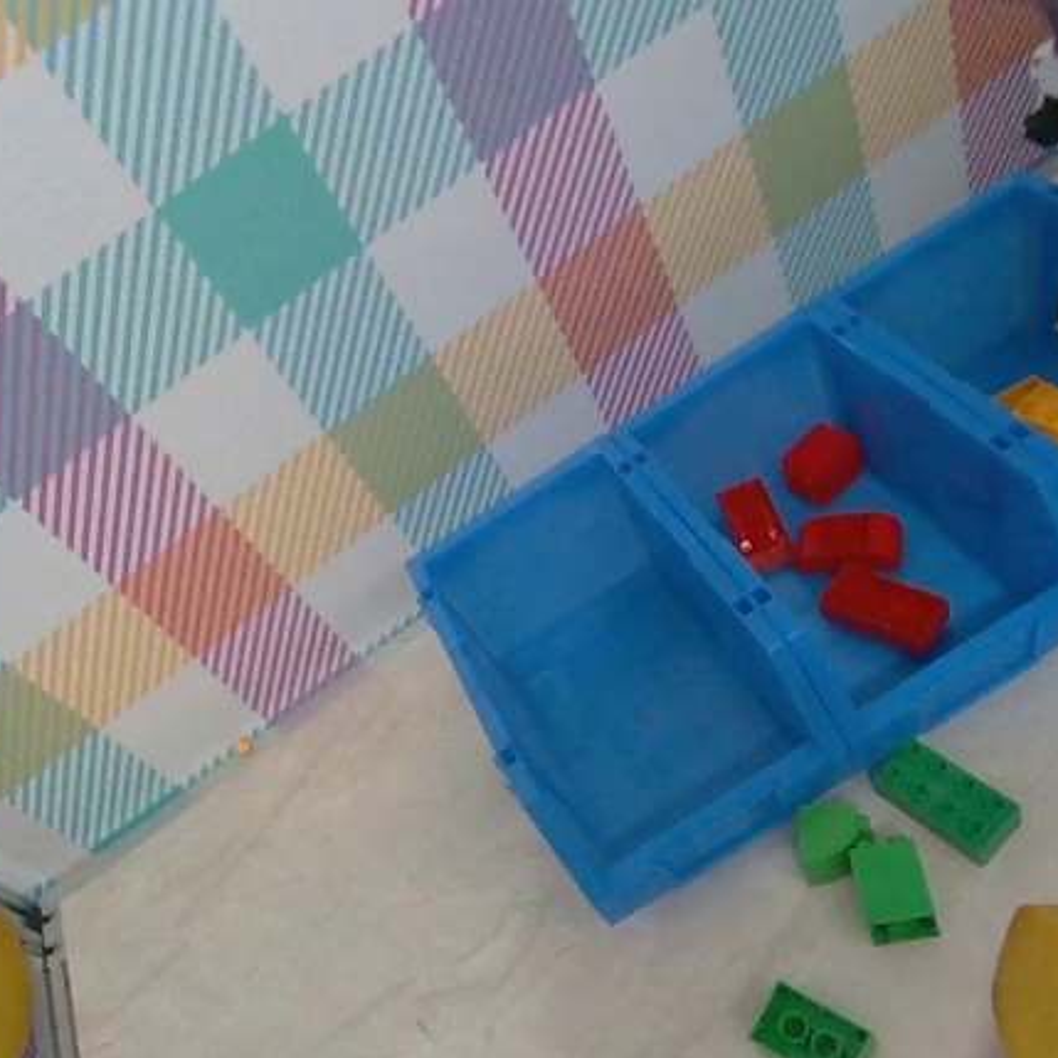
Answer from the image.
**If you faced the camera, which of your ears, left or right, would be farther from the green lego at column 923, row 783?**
right

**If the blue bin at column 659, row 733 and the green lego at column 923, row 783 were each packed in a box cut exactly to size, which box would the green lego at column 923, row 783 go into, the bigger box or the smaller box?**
the smaller box

